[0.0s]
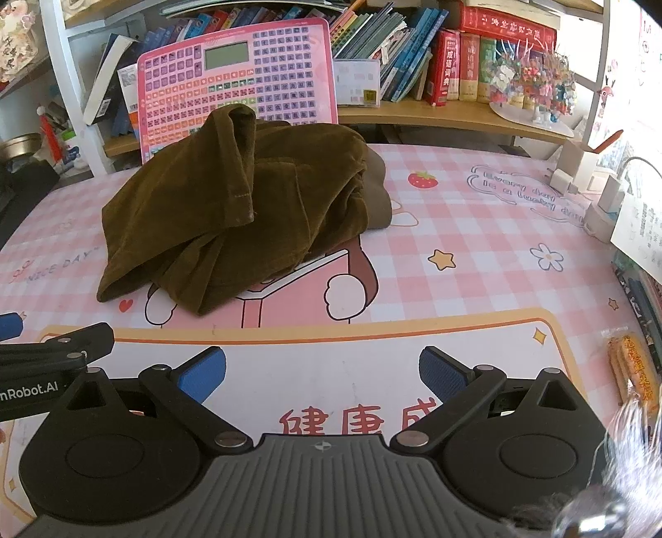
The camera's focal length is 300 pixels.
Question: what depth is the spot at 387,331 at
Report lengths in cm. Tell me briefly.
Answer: 21.7 cm or so.

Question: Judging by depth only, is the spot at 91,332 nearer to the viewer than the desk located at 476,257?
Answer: Yes.

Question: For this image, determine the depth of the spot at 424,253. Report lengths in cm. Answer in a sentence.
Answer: That's 26.7 cm.

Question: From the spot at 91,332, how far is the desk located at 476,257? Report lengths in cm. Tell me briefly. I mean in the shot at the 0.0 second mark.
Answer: Roughly 29.9 cm.

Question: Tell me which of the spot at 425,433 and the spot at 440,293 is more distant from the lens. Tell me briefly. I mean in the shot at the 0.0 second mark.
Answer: The spot at 440,293.

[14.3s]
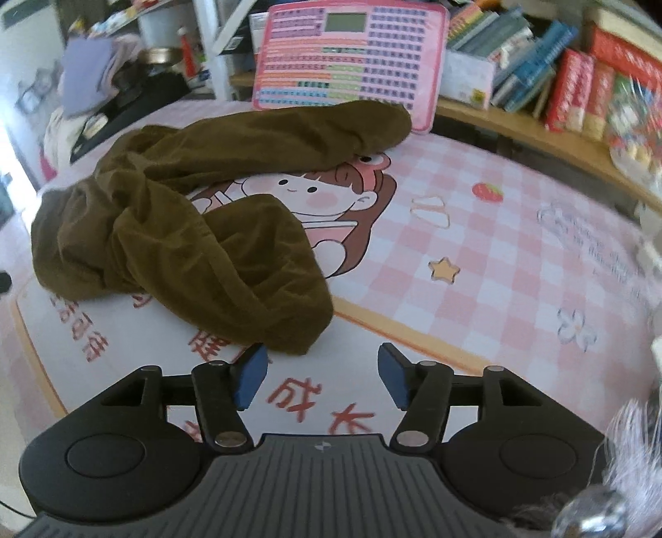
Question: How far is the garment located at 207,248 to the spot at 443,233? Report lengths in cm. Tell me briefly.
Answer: Just about 19.3 cm.

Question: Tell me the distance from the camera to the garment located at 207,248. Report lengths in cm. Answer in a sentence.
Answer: It's roughly 19.3 cm from the lens.

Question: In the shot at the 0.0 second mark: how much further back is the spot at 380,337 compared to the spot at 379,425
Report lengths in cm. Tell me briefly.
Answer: Around 4.3 cm, I think.

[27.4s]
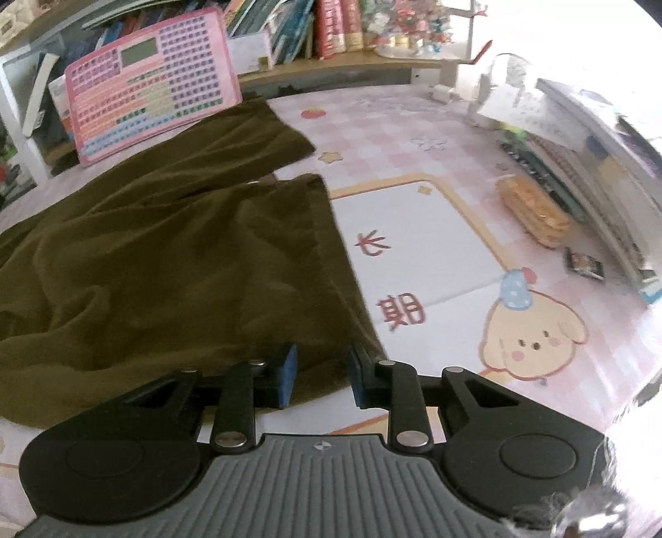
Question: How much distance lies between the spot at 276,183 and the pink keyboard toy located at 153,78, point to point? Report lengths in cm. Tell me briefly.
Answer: roughly 36.3 cm

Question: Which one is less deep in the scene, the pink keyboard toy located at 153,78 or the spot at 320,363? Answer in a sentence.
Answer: The spot at 320,363 is the nearer one.

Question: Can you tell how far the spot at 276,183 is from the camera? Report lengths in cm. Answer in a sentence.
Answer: It's roughly 27.4 cm from the lens.

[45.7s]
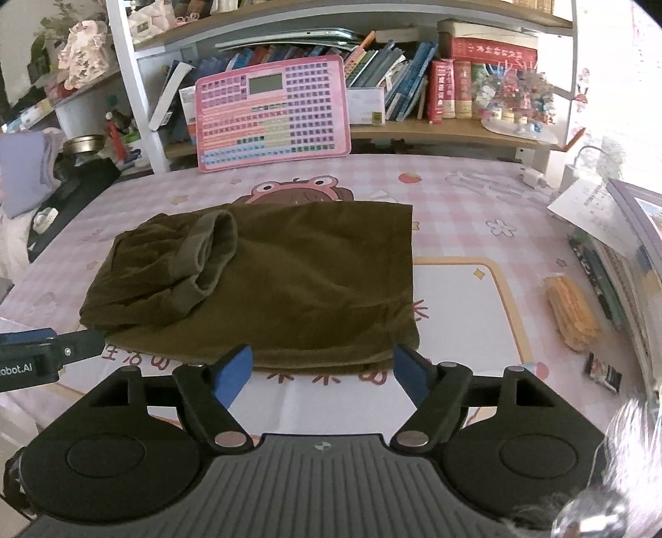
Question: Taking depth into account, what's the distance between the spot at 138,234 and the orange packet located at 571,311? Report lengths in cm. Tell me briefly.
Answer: Roughly 46.3 cm.

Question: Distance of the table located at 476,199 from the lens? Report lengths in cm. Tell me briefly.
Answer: Roughly 40.6 cm.

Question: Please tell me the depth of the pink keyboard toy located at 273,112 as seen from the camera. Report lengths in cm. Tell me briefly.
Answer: Somewhere near 53.7 cm.

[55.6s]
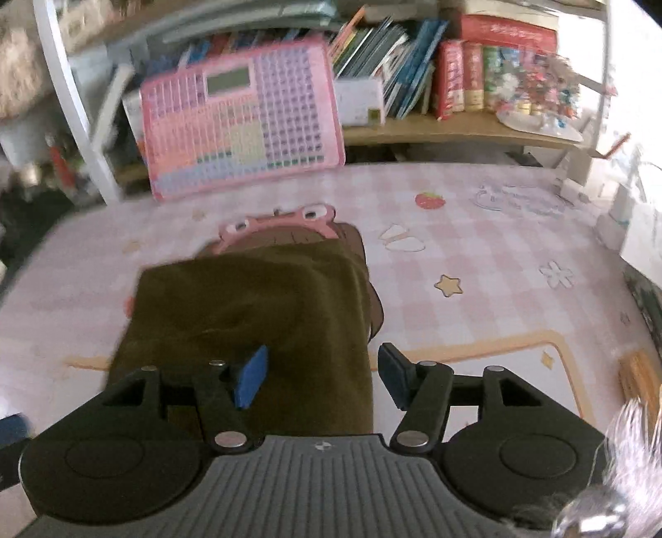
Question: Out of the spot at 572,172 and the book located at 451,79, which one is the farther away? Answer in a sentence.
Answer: The farther one is the book located at 451,79.

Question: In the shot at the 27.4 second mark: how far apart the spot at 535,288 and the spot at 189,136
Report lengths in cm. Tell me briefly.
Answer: ~41.4 cm

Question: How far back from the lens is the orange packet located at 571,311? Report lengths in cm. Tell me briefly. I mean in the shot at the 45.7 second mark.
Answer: Close to 21.3 cm.

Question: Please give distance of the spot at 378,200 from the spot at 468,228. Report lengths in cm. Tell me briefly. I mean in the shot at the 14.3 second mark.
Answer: roughly 9.1 cm

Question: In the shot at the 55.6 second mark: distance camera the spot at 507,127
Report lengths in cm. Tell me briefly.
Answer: Maybe 42.2 cm.

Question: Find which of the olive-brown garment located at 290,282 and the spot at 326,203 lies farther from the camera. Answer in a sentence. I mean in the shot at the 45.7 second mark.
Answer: The farther one is the spot at 326,203.

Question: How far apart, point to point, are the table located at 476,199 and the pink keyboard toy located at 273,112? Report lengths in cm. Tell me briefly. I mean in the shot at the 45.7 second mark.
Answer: Somewhere around 40.2 cm.

